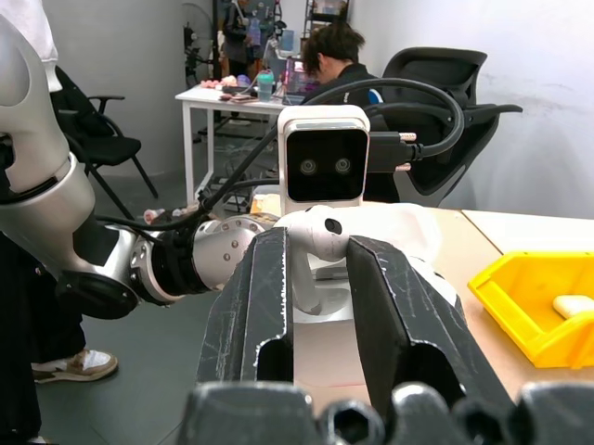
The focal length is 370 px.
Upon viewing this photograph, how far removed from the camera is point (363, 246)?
8.7 centimetres

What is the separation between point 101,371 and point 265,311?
1.190 m

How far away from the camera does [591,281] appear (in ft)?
1.462

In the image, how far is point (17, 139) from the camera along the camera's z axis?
8.31 inches

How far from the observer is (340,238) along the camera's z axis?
9.9 centimetres

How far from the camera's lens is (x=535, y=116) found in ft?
3.418

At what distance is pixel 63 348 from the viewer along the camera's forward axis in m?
1.027

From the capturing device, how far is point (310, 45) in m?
1.374

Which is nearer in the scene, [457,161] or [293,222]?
[293,222]

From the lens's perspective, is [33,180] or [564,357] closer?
[33,180]

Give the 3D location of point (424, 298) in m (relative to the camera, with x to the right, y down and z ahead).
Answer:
(0.024, 0.014, 0.067)

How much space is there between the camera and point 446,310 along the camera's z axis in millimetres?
65

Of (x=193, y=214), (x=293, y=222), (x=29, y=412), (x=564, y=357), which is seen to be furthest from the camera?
(x=29, y=412)

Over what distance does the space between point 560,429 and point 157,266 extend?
0.294m

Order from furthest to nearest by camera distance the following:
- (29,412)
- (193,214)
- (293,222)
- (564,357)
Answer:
(29,412) → (564,357) → (193,214) → (293,222)

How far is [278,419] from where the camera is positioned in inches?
1.70

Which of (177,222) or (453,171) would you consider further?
(453,171)

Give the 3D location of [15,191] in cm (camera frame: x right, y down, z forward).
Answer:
(-17.2, -1.9, 22.6)

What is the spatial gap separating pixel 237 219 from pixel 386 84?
144mm

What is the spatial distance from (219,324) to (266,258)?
1.9 centimetres

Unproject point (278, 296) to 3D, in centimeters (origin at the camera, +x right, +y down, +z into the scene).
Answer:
(-0.2, 1.3, 6.6)

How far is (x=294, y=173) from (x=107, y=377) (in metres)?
1.131

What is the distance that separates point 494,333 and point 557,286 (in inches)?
4.98
